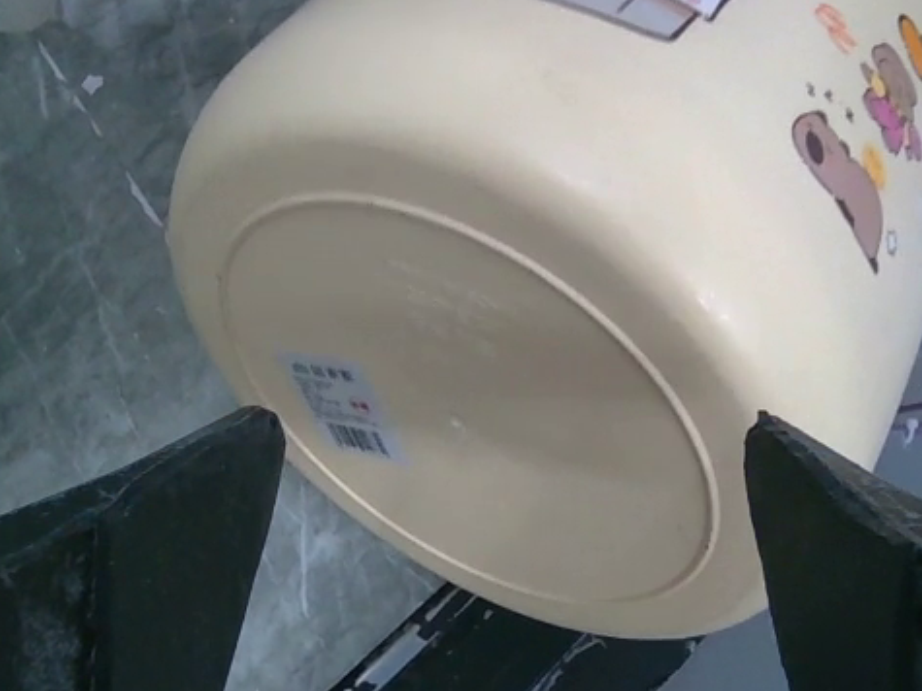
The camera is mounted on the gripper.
end effector tip to the bucket at x=583, y=165 distance - 4.7 cm.
